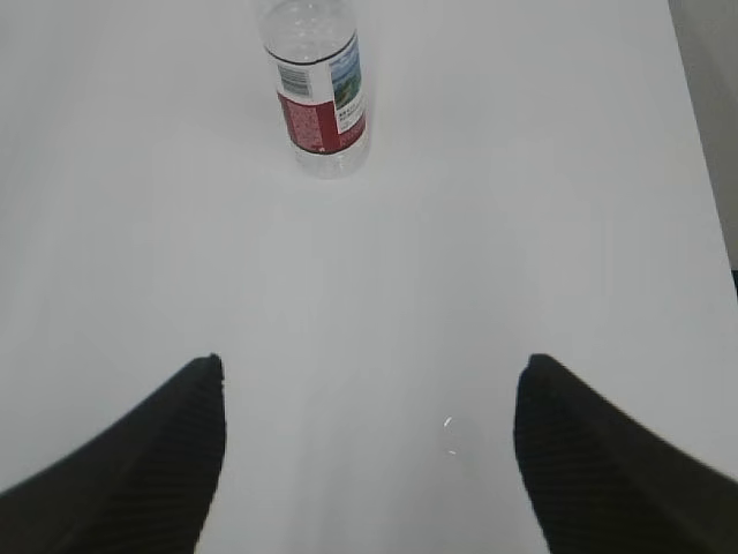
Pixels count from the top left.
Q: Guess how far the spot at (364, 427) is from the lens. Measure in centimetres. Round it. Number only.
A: 36
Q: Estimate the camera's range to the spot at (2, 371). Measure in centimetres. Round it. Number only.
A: 39
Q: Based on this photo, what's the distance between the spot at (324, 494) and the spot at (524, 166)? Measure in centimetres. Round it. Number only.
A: 29
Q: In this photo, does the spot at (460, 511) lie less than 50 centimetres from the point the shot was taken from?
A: yes
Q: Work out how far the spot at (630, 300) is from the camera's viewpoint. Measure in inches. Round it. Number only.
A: 16
